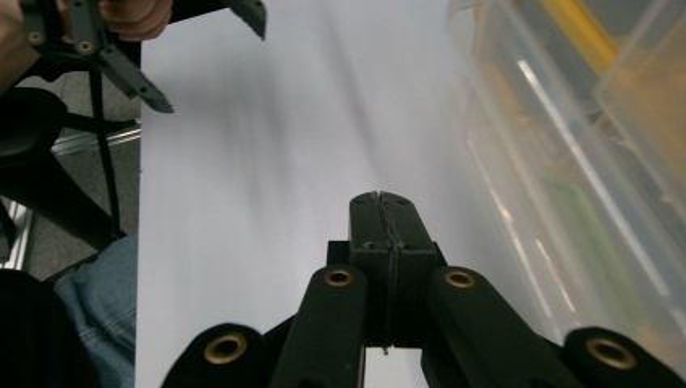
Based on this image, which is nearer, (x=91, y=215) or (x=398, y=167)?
(x=398, y=167)

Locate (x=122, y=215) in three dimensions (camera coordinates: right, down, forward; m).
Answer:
(-0.635, 0.063, 1.008)

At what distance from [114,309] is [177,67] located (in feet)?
0.87

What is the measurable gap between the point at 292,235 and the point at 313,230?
0.058 feet

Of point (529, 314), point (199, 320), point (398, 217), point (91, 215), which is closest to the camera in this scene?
point (398, 217)

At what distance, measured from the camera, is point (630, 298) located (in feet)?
0.69

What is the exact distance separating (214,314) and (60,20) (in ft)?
0.68

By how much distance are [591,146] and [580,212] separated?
5.9cm

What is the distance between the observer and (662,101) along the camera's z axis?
15.5 centimetres

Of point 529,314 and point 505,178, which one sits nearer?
point 529,314

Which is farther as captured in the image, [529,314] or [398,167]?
[398,167]

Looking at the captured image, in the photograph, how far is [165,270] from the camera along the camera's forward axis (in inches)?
11.27

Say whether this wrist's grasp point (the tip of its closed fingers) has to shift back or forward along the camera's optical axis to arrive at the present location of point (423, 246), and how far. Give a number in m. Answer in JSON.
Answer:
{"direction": "back", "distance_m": 0.028}

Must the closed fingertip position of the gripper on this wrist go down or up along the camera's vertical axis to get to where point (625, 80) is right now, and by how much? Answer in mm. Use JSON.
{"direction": "up", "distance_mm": 61}

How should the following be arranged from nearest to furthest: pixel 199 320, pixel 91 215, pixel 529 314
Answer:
pixel 529 314 < pixel 199 320 < pixel 91 215

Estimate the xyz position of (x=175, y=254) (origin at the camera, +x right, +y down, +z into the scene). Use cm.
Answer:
(-13.9, 5.1, 29.1)

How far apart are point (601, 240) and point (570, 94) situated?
0.10m

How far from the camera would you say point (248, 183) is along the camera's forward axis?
31.3cm

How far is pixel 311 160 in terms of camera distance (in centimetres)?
31.5

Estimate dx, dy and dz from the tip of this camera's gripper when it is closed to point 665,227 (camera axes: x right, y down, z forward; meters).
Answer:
(0.140, 0.009, 0.048)

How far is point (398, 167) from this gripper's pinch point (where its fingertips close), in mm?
196

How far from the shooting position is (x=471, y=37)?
356 millimetres

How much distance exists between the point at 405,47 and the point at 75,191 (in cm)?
44.6

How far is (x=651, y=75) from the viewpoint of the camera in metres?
0.16

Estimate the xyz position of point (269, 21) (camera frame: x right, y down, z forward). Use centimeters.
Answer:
(-8.3, -19.6, 39.9)

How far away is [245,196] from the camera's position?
1.008 feet

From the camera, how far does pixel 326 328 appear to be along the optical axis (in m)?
0.06
